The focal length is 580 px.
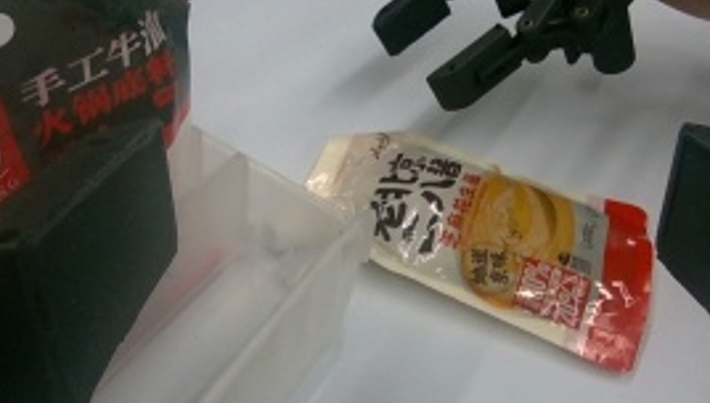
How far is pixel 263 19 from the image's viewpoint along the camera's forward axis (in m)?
0.379

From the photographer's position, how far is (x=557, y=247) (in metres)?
0.257

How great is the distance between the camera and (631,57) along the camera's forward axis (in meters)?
0.318

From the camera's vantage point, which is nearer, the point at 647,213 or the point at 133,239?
the point at 133,239

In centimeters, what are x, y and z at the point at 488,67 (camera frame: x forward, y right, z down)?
(24.2, 5.8, -5.8)

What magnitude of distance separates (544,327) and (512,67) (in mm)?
112

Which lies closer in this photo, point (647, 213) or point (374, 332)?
point (374, 332)

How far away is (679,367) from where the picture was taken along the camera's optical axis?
242 mm

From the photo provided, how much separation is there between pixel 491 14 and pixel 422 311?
9.95 inches

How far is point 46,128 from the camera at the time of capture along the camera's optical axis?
14.8 centimetres

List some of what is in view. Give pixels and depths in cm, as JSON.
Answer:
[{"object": "black snack packet", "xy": [3, 144], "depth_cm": 13.8}]

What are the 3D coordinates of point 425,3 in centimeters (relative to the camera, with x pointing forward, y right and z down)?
(28.3, 3.5, -9.9)

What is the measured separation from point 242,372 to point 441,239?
0.138 m

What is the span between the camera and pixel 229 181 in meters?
0.216

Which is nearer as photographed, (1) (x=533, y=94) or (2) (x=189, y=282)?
(2) (x=189, y=282)

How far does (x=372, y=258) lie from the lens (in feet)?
0.831

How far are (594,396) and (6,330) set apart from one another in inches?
8.75

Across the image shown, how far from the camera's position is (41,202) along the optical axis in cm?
7.2
